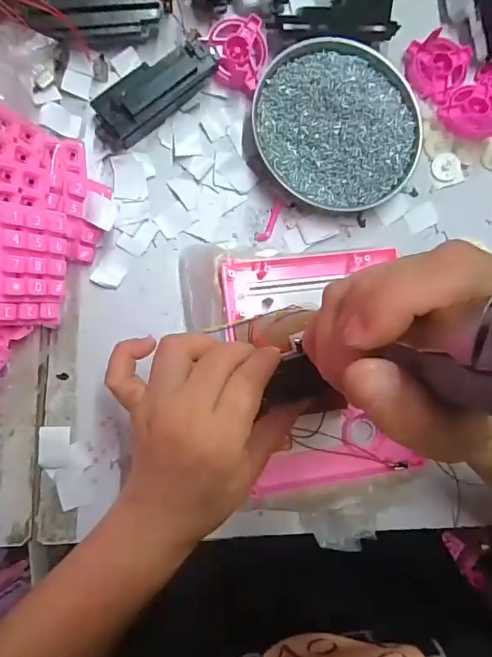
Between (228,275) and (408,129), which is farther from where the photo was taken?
(408,129)

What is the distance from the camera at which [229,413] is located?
24.1 centimetres

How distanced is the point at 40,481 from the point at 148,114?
0.905 feet

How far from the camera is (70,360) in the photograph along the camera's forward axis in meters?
0.34

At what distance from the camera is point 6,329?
289 mm

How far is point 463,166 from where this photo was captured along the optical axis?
1.283 ft

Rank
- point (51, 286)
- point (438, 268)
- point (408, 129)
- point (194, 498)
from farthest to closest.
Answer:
point (408, 129), point (51, 286), point (194, 498), point (438, 268)

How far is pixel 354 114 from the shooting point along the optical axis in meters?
0.35

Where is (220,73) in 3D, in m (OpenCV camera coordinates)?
(-0.020, -0.201, 0.352)

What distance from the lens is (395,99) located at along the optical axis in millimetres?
361

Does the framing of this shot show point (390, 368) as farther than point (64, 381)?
No

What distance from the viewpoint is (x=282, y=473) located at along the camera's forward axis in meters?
0.32

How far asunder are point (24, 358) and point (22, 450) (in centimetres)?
6.3

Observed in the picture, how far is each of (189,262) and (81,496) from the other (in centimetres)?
18.8

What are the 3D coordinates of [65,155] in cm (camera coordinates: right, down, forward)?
(-12.6, -12.1, 31.4)

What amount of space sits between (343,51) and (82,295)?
283 millimetres

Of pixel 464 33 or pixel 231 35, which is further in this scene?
pixel 464 33

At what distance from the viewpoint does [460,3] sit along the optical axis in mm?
379

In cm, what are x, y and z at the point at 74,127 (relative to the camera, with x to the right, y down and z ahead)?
(-13.1, -15.3, 34.2)

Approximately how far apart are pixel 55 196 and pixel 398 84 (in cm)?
28.3

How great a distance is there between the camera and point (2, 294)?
26.5 cm

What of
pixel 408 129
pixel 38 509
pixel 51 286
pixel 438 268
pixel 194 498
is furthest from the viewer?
pixel 408 129

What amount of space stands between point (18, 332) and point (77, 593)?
0.17m
